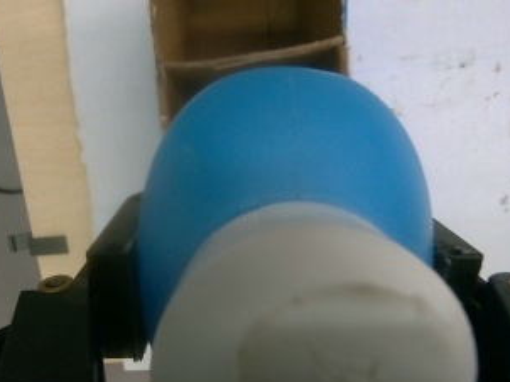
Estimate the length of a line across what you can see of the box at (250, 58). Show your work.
Actual span ≈ 9.7 cm
Edges: (158, 63), (345, 54)
Apparent span = √((345 - 158)² + (63 - 54)²) = 187 px
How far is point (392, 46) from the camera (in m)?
0.334
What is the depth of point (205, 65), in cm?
19.0
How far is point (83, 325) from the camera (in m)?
0.072
